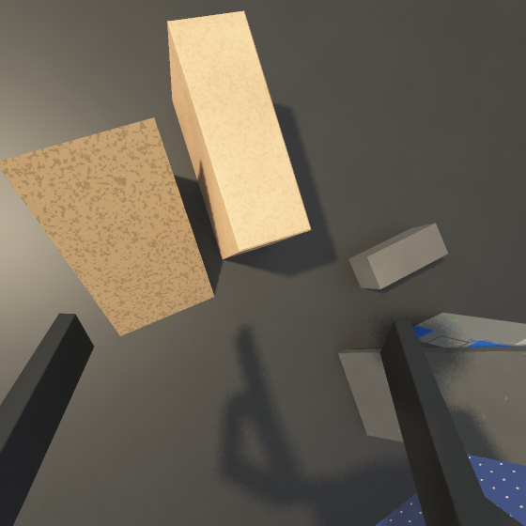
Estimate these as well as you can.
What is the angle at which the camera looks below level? around 77°
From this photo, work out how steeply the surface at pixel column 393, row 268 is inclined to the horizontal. around 0°
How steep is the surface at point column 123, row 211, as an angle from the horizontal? around 42°
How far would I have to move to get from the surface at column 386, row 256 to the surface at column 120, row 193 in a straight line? around 7.1 in
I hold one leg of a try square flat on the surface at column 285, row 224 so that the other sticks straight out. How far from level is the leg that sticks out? around 90°
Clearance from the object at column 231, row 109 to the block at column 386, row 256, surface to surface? around 2.4 in
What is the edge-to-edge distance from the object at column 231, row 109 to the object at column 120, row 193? around 0.6 in
